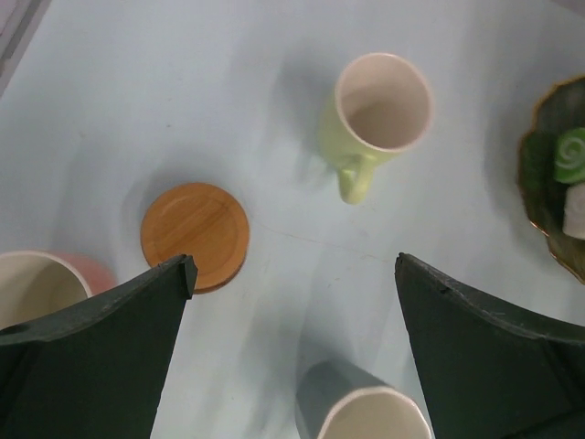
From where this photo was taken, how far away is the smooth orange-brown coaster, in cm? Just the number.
30.6
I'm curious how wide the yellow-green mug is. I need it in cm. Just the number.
6.8
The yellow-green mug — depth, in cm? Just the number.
33.5
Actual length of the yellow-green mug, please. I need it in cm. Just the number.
10.6
